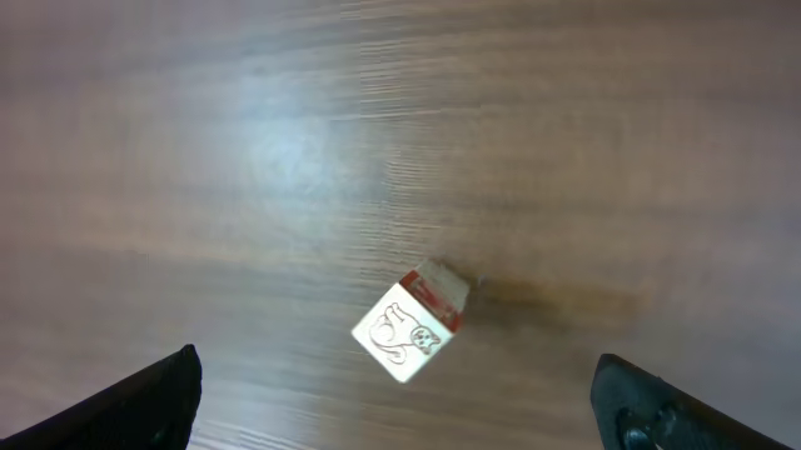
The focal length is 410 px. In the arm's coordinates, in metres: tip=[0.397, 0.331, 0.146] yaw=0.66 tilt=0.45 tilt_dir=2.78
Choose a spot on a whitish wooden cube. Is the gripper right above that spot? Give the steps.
Whitish wooden cube: pixel (409, 324)
Where the gripper would land: (443, 298)
Gap right in the picture: about -0.011 m
Gap up in the picture: about -0.008 m
Picture right, in the arm's axes = (cos(yaw), sin(yaw)) = (cos(0.66), sin(0.66)) = (0.790, 0.613)
Picture up, in the arm's axes = (-sin(yaw), cos(yaw)) = (-0.613, 0.790)
Move = gap right * picture right + gap up * picture up = -0.011 * (0.790, 0.613) + (-0.008) * (-0.613, 0.790) = (-0.004, -0.013) m
Goal = tip + move = (0.397, 0.331) + (-0.004, -0.013) = (0.393, 0.318) m
Length of the move = sqrt((-0.004)^2 + (-0.013)^2) = 0.014 m
Lined up (within 0.02 m)? 0.014 < 0.02, so yes
